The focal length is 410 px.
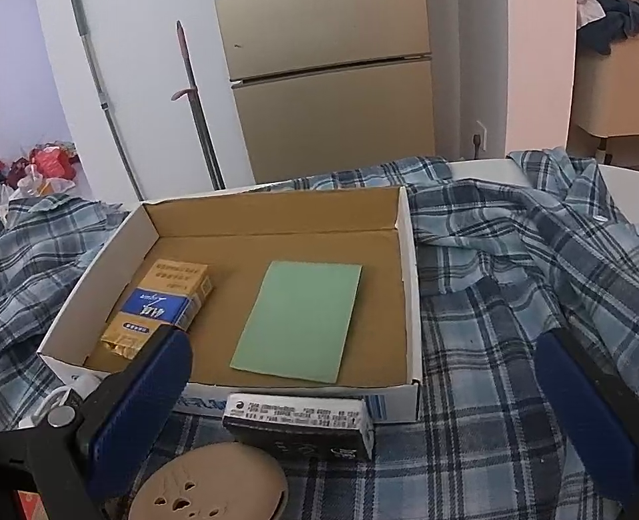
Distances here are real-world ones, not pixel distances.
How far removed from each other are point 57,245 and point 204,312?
8.57 inches

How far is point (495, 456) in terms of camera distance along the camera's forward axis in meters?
0.181

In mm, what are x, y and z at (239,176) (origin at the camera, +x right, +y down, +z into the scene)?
(-346, -351, 1715)

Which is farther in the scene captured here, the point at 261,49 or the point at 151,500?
the point at 261,49

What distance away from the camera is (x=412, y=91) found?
981 mm

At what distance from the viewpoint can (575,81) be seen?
1.088 m

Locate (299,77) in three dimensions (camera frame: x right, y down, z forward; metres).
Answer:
(-0.058, -0.457, 0.966)

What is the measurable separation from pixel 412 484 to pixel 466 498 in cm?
2.8

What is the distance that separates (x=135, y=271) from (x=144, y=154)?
4.953ft

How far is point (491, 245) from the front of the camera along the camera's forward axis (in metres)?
0.292

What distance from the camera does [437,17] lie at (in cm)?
130.2

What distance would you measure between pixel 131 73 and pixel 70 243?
1349 mm

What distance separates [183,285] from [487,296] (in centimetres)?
21.6

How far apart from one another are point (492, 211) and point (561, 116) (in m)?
1.097

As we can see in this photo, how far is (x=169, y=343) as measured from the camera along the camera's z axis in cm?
10.2

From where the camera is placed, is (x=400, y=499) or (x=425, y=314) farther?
(x=425, y=314)

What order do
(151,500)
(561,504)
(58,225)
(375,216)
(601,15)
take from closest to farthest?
1. (561,504)
2. (151,500)
3. (375,216)
4. (58,225)
5. (601,15)

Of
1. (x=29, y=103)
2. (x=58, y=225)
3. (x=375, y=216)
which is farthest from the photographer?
(x=29, y=103)

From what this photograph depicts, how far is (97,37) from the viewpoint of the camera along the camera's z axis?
1310mm

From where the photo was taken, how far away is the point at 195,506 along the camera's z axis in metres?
0.155

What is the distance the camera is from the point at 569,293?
0.762 ft

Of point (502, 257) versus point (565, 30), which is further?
point (565, 30)

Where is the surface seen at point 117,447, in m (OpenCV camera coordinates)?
(-0.043, 0.040, 0.072)
